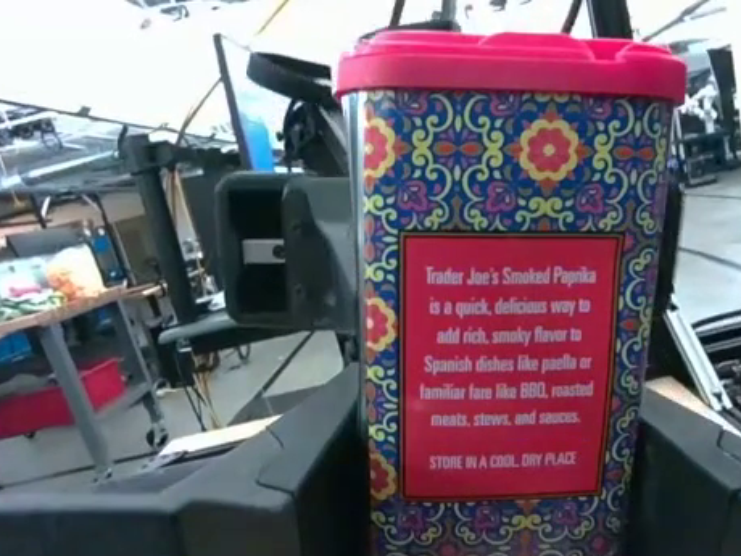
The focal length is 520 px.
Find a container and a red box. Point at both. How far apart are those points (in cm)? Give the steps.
Container: at (511, 123), depth ≈ 6.7 cm
Red box: at (20, 413), depth ≈ 272.3 cm
Gap in the image plane ≈ 227.6 cm
Depth gap = 272.3 - 6.7 = 265.6 cm
Total distance = √(gap in the image plane² + depth gap²) = √(227.6² + 265.6²) = 349.8 cm
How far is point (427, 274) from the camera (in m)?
0.071
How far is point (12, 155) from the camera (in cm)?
465.0
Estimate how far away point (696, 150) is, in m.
5.080
